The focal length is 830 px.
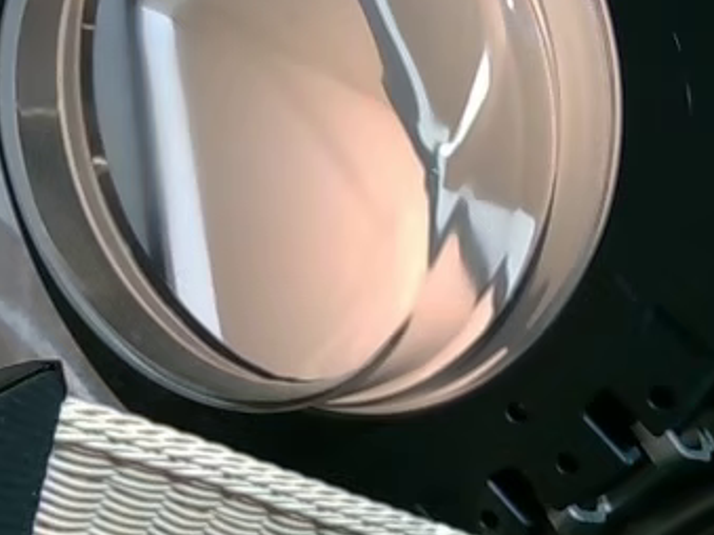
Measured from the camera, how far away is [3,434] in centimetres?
9.0

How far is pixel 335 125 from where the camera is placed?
35.1 cm

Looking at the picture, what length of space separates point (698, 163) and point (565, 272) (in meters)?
0.064

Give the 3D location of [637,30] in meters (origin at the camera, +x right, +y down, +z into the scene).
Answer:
(0.100, -0.085, 0.303)

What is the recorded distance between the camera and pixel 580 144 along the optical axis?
320 mm

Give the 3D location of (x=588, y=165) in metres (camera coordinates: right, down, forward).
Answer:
(0.088, -0.039, 0.322)

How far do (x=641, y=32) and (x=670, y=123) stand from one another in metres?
0.034

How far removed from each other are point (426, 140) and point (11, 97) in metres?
0.205

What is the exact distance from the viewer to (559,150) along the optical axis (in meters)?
0.322

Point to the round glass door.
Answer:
(302,112)

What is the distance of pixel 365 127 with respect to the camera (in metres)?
0.345

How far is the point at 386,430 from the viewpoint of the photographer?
400 mm

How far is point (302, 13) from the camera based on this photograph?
343 mm

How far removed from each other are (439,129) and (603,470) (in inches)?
6.39

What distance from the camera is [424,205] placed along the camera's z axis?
342 millimetres
